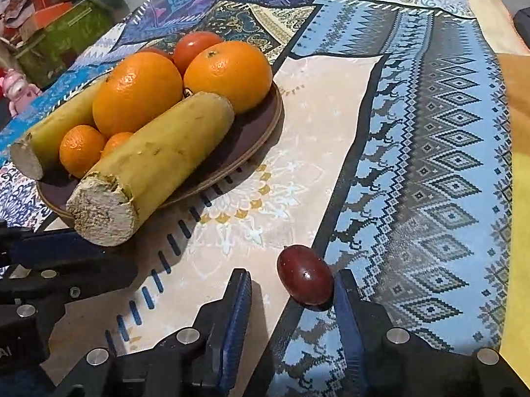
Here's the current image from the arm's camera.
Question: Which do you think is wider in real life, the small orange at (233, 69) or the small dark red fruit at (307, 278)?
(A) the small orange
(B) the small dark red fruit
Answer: A

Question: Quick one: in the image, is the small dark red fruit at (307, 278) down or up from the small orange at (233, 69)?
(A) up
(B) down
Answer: B

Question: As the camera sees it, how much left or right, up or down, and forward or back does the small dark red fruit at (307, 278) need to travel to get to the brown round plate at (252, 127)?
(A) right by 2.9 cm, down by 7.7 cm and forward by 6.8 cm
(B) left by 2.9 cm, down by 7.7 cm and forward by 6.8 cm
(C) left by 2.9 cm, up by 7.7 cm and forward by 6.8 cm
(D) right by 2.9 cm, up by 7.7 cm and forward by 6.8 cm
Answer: C

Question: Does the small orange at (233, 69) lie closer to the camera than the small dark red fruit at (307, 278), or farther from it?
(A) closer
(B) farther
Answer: B

